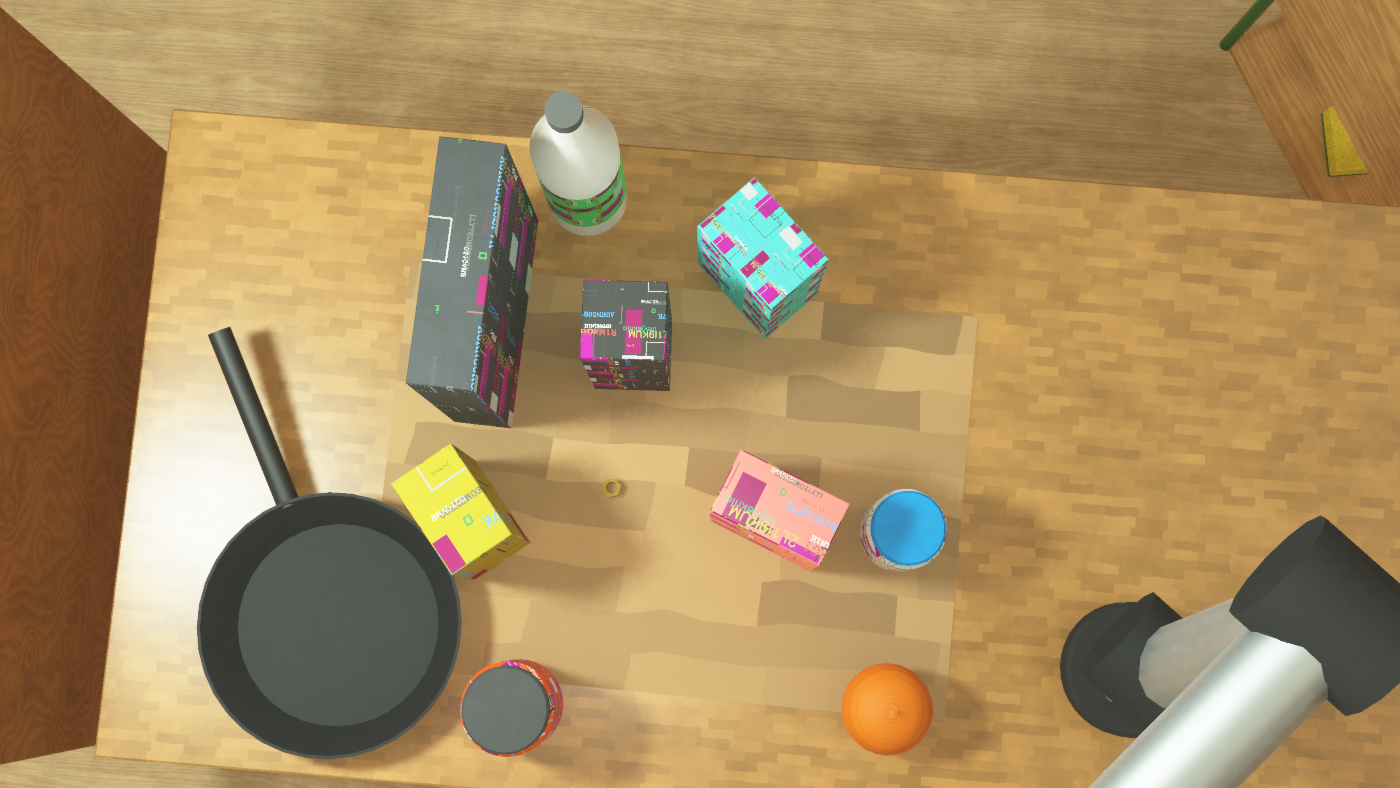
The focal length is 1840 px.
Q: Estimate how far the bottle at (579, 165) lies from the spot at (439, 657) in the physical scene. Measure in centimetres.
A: 48 centimetres.
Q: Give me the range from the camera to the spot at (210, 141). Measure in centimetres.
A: 176 centimetres.
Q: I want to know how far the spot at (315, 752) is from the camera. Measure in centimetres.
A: 165 centimetres.
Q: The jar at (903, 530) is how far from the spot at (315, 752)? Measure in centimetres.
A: 56 centimetres.
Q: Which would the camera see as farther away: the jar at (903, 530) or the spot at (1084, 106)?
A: The spot at (1084, 106).
